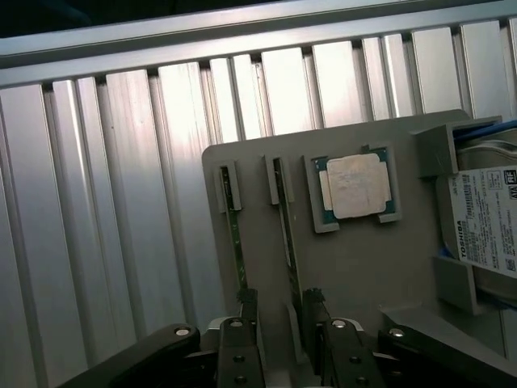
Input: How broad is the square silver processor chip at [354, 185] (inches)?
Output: 1.9
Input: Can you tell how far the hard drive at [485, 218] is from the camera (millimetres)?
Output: 188
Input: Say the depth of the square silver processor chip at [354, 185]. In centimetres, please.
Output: 22.5
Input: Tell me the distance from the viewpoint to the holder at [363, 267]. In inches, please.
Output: 9.4
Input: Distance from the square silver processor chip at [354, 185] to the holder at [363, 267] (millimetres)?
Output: 64
